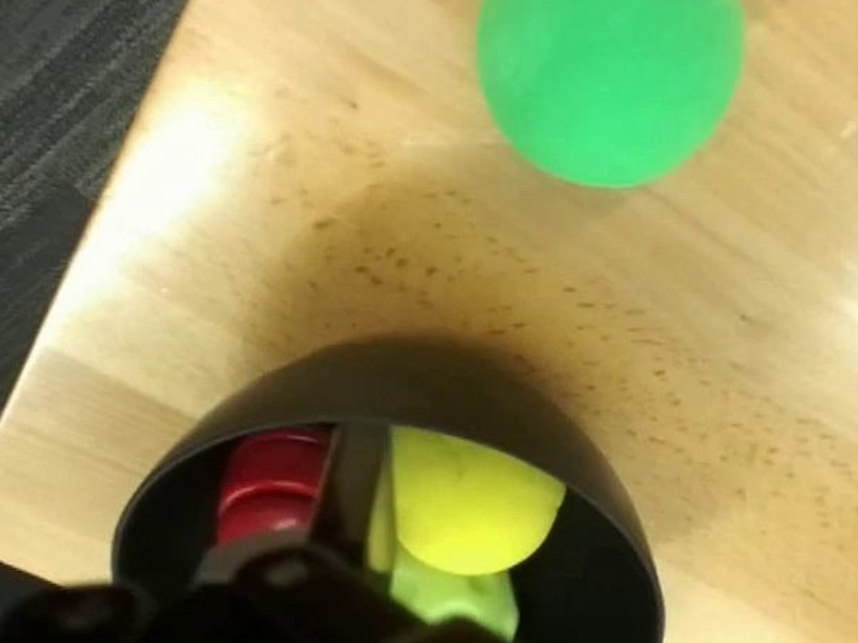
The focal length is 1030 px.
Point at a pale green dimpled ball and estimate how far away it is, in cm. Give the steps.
Position in the image: (611, 24)
Edges: (477, 52), (741, 52)
Size in the image = 741 − 477 = 264 px
Physical size ≈ 5.4 cm
Depth = focal length × physical size ÷ size in the image = 1030 × 5.4 ÷ 264 = 21.1 cm
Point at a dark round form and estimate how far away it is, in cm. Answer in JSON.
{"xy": [417, 383], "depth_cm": 28.9}
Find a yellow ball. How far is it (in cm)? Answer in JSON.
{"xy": [480, 503], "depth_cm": 30.2}
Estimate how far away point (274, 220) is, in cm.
29.9
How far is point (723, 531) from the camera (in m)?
0.373
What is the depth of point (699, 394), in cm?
33.2
